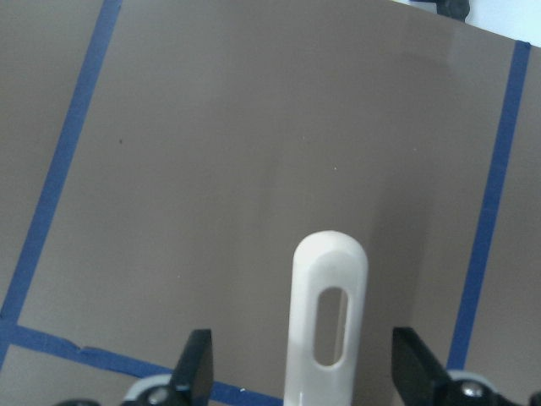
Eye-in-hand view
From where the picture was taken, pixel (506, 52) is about 230 millimeters away.
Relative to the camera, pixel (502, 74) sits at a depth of 228 millimeters.
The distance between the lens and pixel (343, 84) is 223 millimeters.
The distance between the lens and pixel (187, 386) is 112 millimeters.
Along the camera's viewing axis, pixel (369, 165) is 220 millimeters out.
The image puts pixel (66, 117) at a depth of 215 millimeters.
